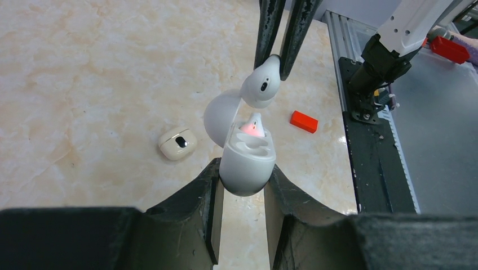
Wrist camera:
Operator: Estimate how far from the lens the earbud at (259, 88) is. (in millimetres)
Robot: 95 mm
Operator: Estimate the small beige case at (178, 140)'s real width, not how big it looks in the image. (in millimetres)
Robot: 51 mm
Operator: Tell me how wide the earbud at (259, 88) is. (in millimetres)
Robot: 12 mm
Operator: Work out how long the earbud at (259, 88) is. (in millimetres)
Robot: 19 mm
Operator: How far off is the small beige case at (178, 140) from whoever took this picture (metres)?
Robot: 0.357 m
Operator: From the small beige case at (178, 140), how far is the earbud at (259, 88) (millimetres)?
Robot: 282 mm
